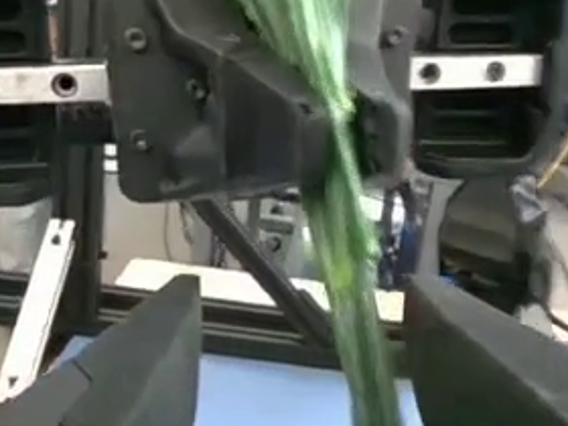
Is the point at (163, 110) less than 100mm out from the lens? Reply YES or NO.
NO
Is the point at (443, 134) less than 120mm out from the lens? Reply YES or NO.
NO
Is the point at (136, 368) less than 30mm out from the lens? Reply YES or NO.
NO
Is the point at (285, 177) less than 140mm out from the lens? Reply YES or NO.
YES
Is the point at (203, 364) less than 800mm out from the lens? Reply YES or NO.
YES
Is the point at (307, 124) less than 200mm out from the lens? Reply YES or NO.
YES
